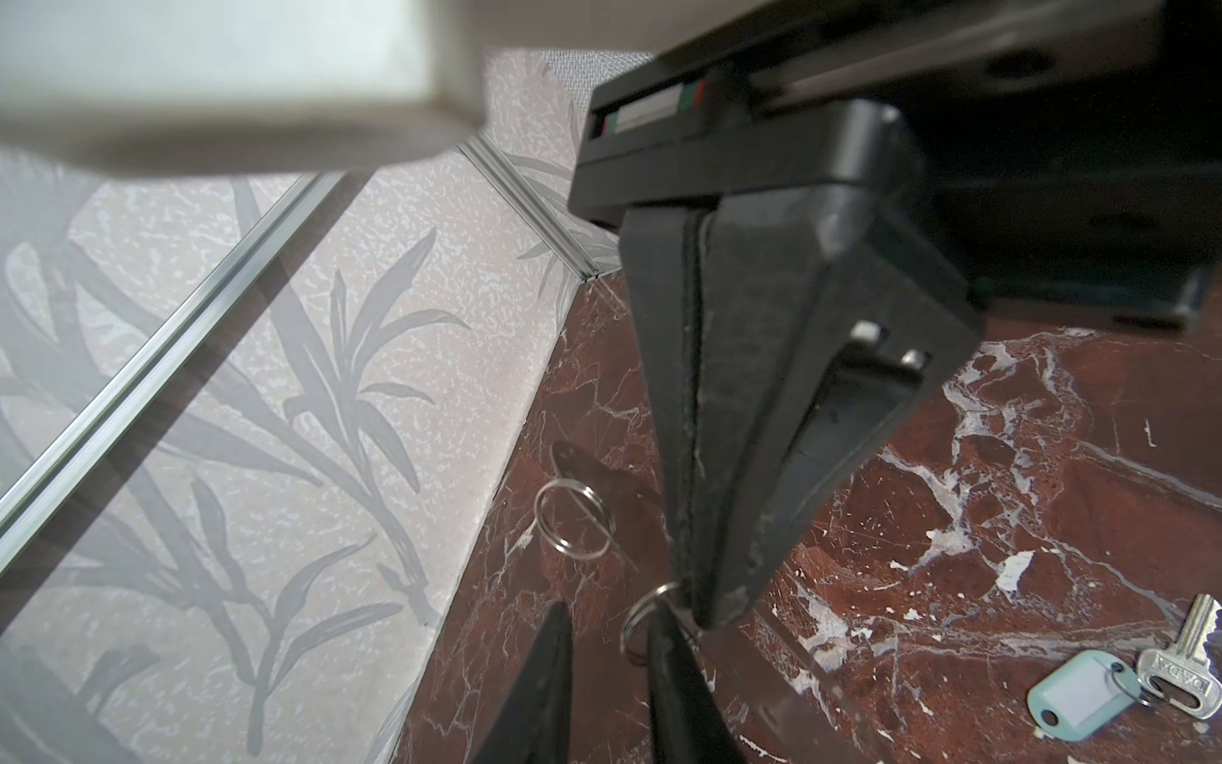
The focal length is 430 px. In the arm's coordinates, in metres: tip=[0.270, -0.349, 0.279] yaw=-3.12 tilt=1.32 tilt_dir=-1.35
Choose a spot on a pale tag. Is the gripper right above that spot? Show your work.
Pale tag: pixel (1084, 694)
Where the gripper would land: (896, 754)
Gap right in the image ≈ 0.094 m
Gap up in the image ≈ 0.015 m
Image right, in the arm's axes = (cos(yaw), sin(yaw)) = (cos(-3.12), sin(-3.12)) = (-1.000, -0.022)
Image up, in the arm's axes = (-sin(yaw), cos(yaw)) = (0.022, -1.000)
Move = gap right × image right + gap up × image up = 0.094 × (-1.000, -0.022) + 0.015 × (0.022, -1.000) = (-0.094, -0.017) m
Target = tip + move = (0.270, -0.349) + (-0.094, -0.017) = (0.176, -0.366) m
Distance to move = √((-0.094)² + (-0.017)²) = 0.096 m
Lined up (within 0.02 m)? 0.096 ≥ 0.02, so no
